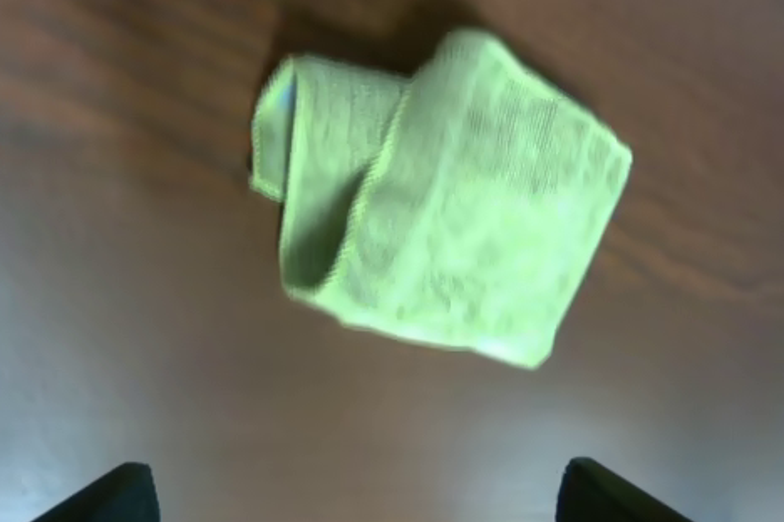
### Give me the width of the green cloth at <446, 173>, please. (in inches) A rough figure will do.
5 in

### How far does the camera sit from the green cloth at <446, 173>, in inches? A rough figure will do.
8 in

